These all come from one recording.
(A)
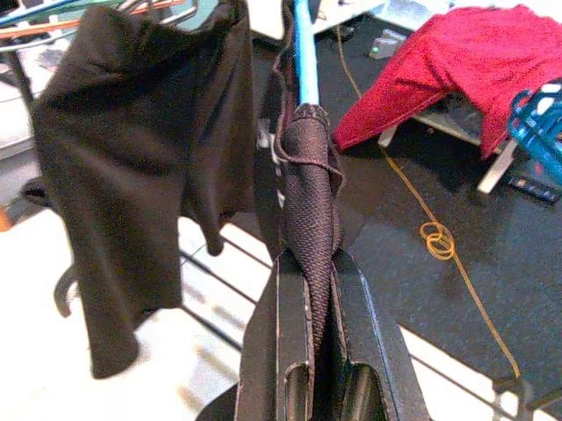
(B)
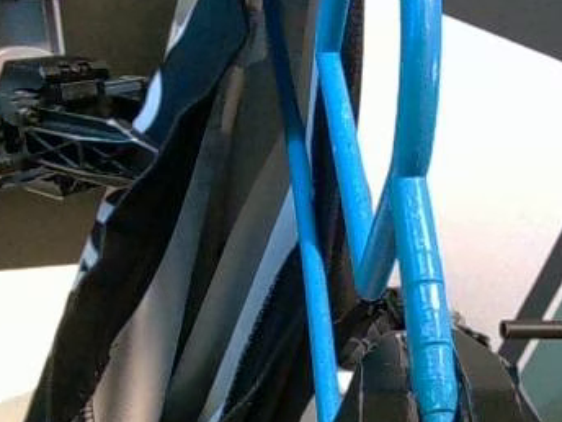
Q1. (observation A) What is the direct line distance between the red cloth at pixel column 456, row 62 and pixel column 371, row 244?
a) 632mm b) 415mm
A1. a)

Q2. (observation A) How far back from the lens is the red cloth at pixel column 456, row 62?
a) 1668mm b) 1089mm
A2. b)

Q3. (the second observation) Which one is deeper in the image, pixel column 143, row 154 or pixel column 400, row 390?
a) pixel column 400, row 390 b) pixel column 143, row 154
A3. b)

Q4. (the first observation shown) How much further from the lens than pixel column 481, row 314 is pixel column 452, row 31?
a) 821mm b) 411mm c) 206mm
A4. c)

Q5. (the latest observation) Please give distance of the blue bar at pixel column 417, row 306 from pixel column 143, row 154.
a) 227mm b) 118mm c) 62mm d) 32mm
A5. a)

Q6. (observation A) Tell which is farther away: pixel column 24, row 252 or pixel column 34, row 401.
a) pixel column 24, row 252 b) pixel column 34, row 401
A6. a)

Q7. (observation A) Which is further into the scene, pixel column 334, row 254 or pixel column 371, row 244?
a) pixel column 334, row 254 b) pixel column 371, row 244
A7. b)

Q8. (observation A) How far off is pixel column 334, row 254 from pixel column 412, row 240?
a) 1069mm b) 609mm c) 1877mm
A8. a)

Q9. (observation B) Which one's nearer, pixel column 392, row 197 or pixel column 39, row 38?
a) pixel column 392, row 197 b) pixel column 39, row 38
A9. a)

